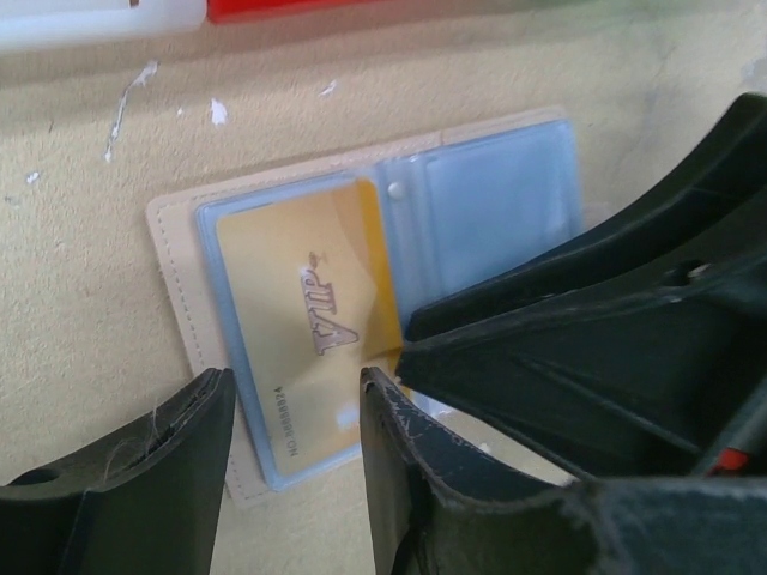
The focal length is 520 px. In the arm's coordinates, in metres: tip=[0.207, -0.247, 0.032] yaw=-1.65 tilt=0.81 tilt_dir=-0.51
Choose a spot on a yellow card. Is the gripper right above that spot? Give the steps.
Yellow card: at (301, 246)
Where the gripper would land: (272, 363)
Error right in the picture ≈ 0.010 m
Error up in the picture ≈ 0.038 m
Picture right, in the arm's axes = (cos(yaw), sin(yaw)) = (cos(-1.65), sin(-1.65)) = (-0.079, -0.997)
Picture up, in the arm's axes = (-sin(yaw), cos(yaw)) = (0.997, -0.079)
Move = error right · picture right + error up · picture up = 0.010 · (-0.079, -0.997) + 0.038 · (0.997, -0.079) = (0.037, -0.013) m
Target = tip + move = (0.207, -0.247) + (0.037, -0.013) = (0.244, -0.260) m
Length of the move = √(0.037² + (-0.013)²) = 0.039 m
Lined up (within 0.02 m)? 0.039 ≥ 0.02, so no
